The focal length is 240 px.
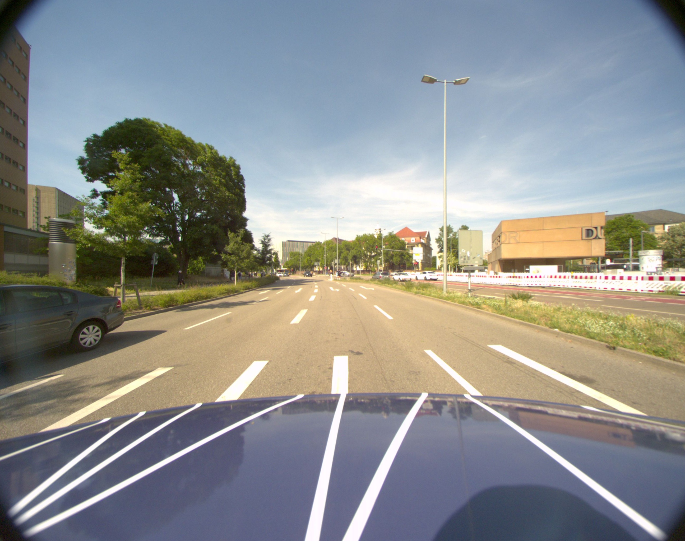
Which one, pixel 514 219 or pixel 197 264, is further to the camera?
pixel 197 264

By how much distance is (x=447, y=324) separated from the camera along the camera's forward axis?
23.3 ft

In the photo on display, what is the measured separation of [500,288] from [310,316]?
19.5 m

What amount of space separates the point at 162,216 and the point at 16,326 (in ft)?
26.7

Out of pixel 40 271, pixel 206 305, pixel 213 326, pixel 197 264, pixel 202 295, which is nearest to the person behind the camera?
pixel 213 326

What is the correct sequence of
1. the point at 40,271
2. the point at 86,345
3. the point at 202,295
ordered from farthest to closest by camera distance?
the point at 40,271, the point at 202,295, the point at 86,345

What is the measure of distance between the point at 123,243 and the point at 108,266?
2651 cm

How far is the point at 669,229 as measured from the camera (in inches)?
2892

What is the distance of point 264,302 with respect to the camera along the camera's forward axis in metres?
14.0

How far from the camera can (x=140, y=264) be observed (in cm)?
3387

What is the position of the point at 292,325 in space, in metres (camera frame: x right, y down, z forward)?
(-1.61, 1.66, 7.63)

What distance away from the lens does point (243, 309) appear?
11236 mm

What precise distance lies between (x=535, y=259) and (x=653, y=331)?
3107 cm

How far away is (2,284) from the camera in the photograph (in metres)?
10.3

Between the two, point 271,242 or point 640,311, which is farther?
point 271,242

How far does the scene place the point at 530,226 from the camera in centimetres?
2833

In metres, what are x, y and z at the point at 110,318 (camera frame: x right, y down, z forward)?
(-5.41, 1.04, 5.58)

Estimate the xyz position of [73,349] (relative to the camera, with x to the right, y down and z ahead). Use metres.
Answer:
(-5.32, 1.51, 4.73)

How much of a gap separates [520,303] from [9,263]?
33.3 m

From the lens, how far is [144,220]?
30.5 ft

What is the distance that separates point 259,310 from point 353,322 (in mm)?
5267

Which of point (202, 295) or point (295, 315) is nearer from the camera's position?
point (295, 315)

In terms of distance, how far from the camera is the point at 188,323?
8466 mm
